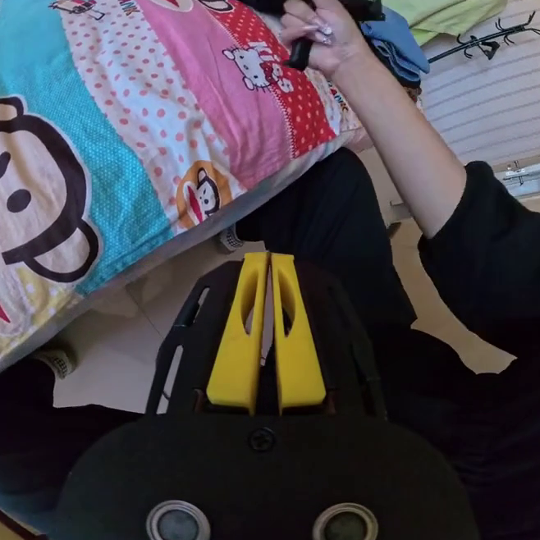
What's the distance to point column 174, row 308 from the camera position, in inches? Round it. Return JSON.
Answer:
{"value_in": 30}
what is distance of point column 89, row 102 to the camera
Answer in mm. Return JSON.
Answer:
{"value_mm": 138}
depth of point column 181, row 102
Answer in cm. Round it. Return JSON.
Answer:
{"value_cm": 19}
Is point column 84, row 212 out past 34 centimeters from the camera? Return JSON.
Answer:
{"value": false}
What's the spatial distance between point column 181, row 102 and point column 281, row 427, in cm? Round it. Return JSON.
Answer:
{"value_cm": 27}
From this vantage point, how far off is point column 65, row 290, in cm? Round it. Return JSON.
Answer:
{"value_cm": 15}
